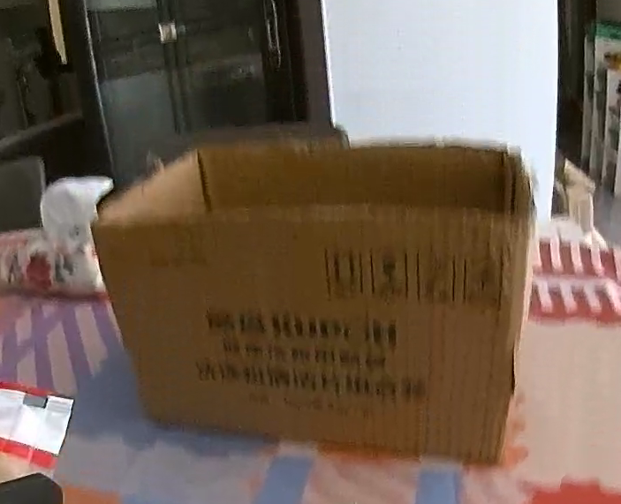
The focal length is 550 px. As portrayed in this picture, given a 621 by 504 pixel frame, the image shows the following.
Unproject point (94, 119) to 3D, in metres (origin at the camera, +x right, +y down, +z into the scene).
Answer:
(-0.735, -0.491, 1.757)

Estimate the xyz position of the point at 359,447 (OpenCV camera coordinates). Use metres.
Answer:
(0.029, 0.115, 0.306)

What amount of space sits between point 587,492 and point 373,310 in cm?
15.9

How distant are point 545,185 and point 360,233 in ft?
4.349

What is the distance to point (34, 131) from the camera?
241.0 centimetres

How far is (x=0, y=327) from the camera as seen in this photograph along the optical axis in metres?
0.528

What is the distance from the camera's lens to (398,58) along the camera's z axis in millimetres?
1368

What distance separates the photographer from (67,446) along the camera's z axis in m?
0.335

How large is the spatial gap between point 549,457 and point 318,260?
0.588 ft

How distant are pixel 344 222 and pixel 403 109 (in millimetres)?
1254

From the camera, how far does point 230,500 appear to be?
0.279m

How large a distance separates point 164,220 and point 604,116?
153.51 inches

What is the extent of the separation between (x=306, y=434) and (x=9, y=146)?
7.908 ft

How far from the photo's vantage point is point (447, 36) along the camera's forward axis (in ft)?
4.313

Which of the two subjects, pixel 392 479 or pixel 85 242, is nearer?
pixel 392 479

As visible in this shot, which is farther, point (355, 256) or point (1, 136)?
point (1, 136)

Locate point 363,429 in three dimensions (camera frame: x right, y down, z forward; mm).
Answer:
(30, 100, 297)

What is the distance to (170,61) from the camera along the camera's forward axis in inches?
64.22

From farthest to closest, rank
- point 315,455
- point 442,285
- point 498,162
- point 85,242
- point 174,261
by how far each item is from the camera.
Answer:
point 85,242 > point 498,162 > point 315,455 > point 174,261 > point 442,285

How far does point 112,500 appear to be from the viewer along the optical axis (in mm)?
284

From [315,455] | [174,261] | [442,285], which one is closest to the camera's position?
[442,285]

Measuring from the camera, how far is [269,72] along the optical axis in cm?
155.8

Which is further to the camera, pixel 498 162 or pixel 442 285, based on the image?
pixel 498 162
